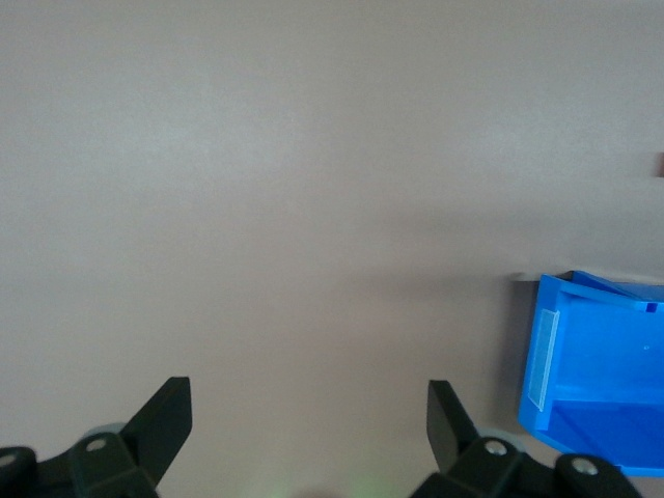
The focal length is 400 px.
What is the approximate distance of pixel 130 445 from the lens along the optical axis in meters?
0.113

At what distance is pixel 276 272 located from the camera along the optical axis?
62.1cm

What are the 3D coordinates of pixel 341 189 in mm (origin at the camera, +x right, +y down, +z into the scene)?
(10, -95, 600)

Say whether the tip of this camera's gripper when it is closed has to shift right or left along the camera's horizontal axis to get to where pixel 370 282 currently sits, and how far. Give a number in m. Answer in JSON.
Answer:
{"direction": "right", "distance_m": 0.066}

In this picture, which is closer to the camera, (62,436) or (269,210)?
(269,210)

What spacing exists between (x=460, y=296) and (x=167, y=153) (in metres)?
0.493

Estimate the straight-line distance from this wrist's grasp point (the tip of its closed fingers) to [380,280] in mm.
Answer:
468

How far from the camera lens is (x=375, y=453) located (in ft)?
2.228

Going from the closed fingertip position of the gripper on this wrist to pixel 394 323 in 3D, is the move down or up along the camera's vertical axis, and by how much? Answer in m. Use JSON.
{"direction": "down", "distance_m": 0.048}

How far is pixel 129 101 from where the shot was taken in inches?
22.62

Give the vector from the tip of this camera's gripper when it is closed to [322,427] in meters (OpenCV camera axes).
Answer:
(-0.011, 0.229, 0.505)

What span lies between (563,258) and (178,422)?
24.87 inches

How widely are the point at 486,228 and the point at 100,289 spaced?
0.605 metres

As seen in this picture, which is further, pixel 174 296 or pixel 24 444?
pixel 24 444

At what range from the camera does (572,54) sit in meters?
0.566

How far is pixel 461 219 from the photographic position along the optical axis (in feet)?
1.994

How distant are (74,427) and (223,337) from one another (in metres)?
0.306

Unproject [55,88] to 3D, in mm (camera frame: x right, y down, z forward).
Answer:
(-401, -236, 571)

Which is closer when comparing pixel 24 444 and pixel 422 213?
pixel 422 213

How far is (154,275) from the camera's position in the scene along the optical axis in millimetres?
621

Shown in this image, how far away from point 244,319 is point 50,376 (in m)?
0.336

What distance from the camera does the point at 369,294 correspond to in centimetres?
62.8

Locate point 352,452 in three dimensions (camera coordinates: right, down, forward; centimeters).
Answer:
(2.9, 33.8, 67.8)

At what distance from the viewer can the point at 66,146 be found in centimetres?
58.5

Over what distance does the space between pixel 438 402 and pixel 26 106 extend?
702mm
